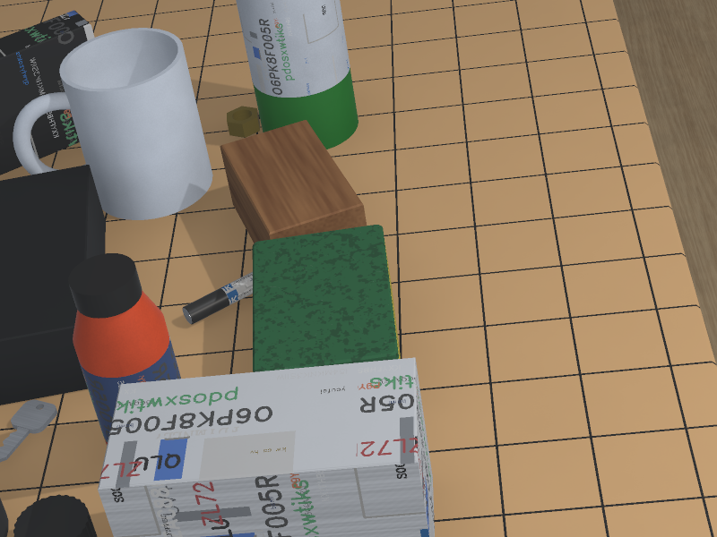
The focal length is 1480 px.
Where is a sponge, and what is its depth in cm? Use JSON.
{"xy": [323, 300], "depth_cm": 72.1}
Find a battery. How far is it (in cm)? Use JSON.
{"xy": [219, 299], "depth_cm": 78.4}
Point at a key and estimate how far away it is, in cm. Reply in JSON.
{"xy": [27, 424], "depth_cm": 73.4}
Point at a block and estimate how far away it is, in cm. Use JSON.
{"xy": [289, 184], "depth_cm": 80.1}
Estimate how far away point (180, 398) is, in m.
0.626
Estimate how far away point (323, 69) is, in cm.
87.2
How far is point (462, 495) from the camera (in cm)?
66.2
